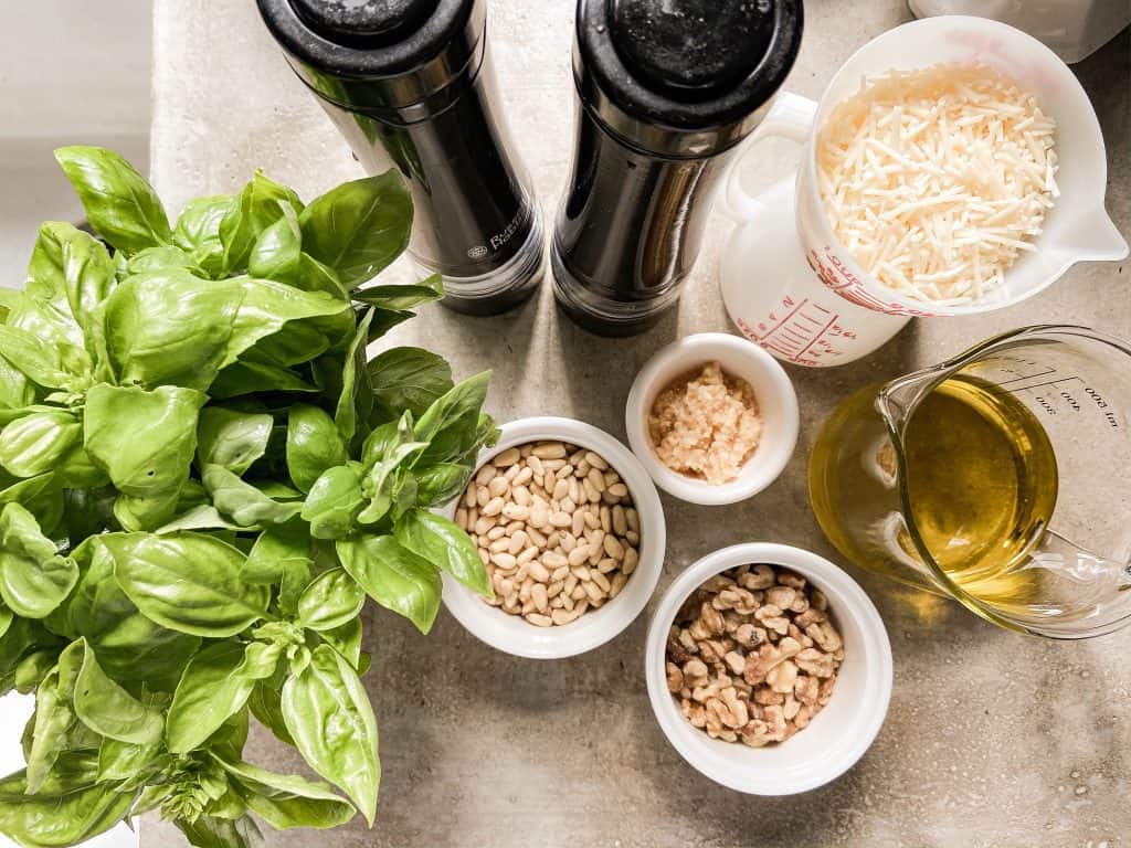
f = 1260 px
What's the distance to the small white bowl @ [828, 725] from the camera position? 0.454 meters.
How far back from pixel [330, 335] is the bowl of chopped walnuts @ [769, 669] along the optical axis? 0.116 meters.
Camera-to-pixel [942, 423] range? 0.448 meters.
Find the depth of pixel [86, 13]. 0.560 meters.
